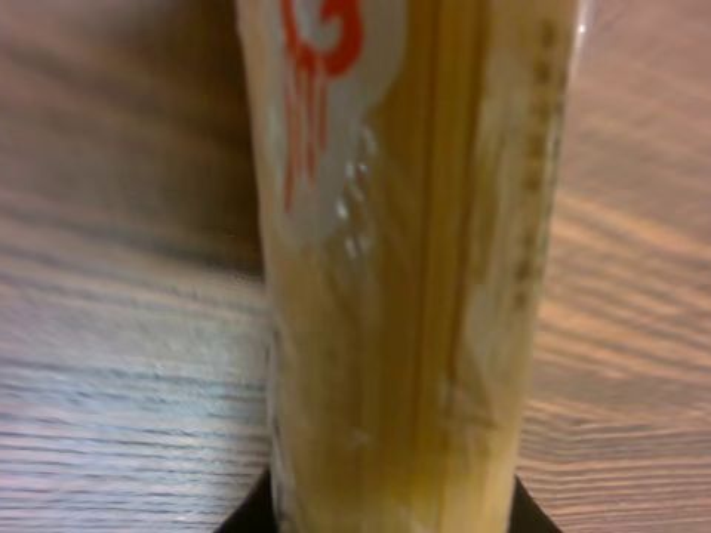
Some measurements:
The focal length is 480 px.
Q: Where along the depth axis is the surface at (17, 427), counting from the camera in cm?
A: 12.0
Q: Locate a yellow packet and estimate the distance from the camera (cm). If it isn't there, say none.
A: (406, 296), 6.1cm
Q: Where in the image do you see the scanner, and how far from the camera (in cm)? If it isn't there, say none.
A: none
